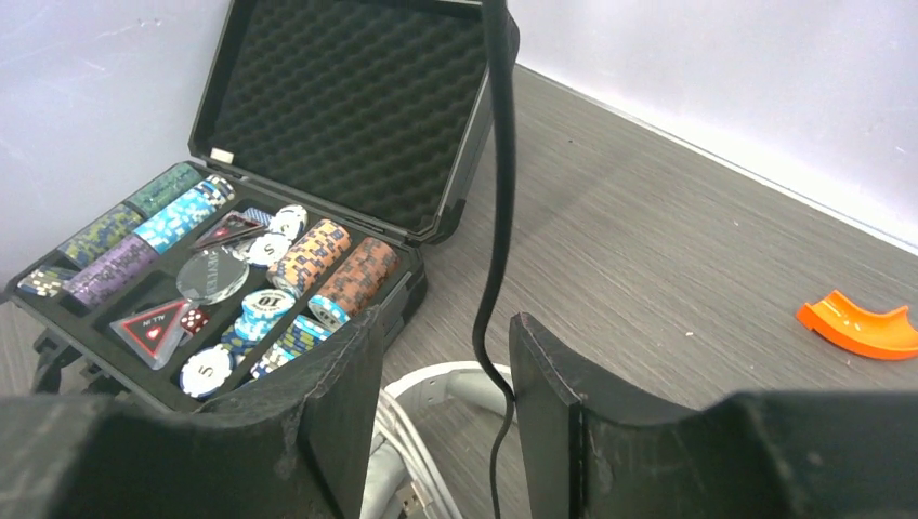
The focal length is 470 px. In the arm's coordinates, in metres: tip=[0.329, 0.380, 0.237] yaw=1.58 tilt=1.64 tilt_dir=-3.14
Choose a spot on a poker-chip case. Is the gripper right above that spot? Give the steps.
Poker-chip case: at (342, 129)
Going straight down, the gripper lands: below the image
Offset right in the image: about -0.117 m
Offset up in the image: about 0.333 m
Image right, in the arm's axes = (cos(yaw), sin(yaw)) = (cos(1.58), sin(1.58)) = (-0.009, 1.000)
Image up, in the arm's axes = (-sin(yaw), cos(yaw)) = (-1.000, -0.009)
Move = offset right * image right + offset up * image up = -0.117 * (-0.009, 1.000) + 0.333 * (-1.000, -0.009) = (-0.332, -0.120) m
Target = tip + move = (0.329, 0.380) + (-0.332, -0.120) = (-0.003, 0.260) m
Length of the move = sqrt((-0.332)^2 + (-0.120)^2) = 0.353 m
Lined up (within 0.02 m)? 0.353 >= 0.02, so no
